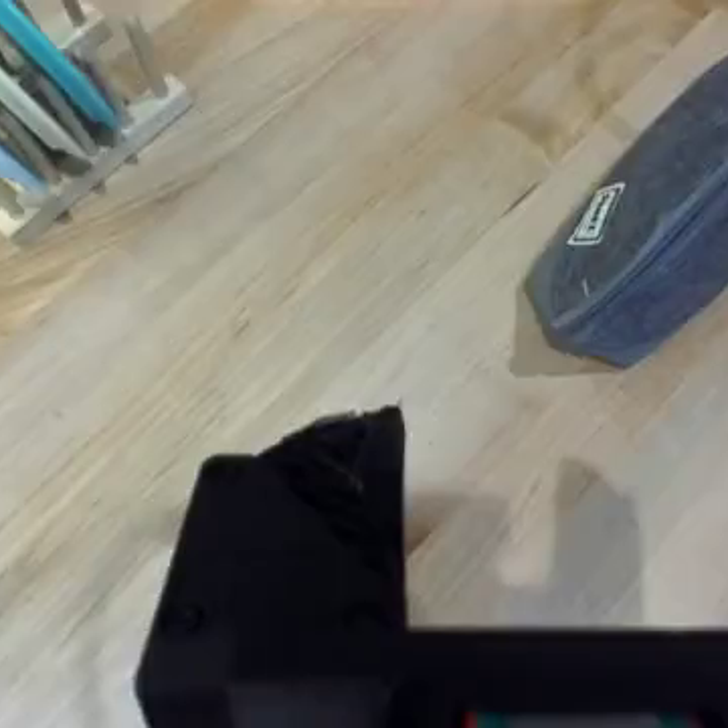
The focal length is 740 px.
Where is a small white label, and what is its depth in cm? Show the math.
Position in the image: (589, 231)
Endpoints: (581, 246), (615, 184)
Size in pixels = √((615 - 581)² + (246 - 184)²) = 71 px
Real size ≈ 3.8 cm
Depth = focal length × real size / size in pixels = 740 × 3.8 / 71 = 39.6 cm
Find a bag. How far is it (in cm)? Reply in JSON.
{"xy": [702, 191], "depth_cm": 33.0}
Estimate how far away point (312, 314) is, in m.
0.40
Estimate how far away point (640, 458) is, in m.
0.39
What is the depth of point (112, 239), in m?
0.40
